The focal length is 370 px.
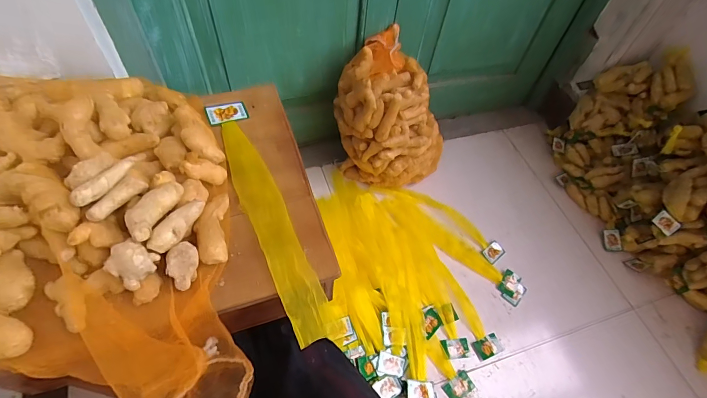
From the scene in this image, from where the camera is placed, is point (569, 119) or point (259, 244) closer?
point (259, 244)

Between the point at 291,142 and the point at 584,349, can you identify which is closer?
the point at 291,142

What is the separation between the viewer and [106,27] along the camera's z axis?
0.66 metres

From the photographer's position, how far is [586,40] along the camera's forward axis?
1322 mm

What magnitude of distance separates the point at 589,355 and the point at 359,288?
571 mm

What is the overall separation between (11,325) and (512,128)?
147.3 centimetres

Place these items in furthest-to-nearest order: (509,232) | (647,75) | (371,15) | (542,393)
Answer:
(647,75), (509,232), (371,15), (542,393)

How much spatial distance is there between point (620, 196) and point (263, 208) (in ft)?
3.87

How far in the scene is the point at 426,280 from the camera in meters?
0.91

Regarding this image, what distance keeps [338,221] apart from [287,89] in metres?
0.36

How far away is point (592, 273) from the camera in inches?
40.15

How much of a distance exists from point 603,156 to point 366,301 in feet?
3.27

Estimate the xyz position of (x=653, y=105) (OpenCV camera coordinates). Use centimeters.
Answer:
(102.3, -31.9, 126.7)

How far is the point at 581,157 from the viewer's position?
1266 mm

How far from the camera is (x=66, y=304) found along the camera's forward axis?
394 mm

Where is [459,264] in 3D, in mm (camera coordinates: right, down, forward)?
(272, 170, 956)

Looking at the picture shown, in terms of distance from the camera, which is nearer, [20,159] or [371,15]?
[20,159]

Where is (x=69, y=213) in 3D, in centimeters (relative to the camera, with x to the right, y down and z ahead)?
(-30.5, 1.5, 40.0)

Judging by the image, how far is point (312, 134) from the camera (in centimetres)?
109.0

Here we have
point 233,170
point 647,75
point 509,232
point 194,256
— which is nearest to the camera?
point 194,256

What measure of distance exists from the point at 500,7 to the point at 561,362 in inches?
39.50

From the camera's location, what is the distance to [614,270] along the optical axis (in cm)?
103.0

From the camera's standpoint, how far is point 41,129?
48.0cm
